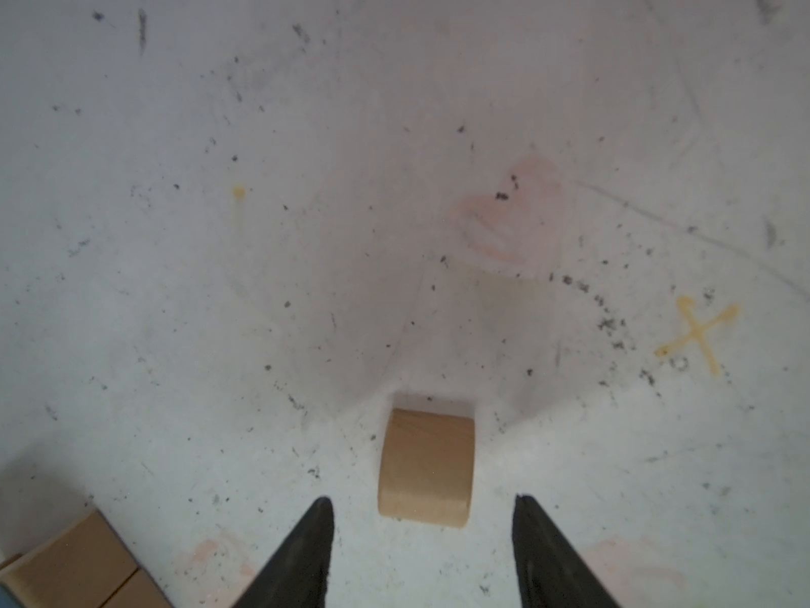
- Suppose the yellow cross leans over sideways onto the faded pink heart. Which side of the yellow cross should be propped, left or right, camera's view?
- Left
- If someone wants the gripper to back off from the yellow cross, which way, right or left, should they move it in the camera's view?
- Left
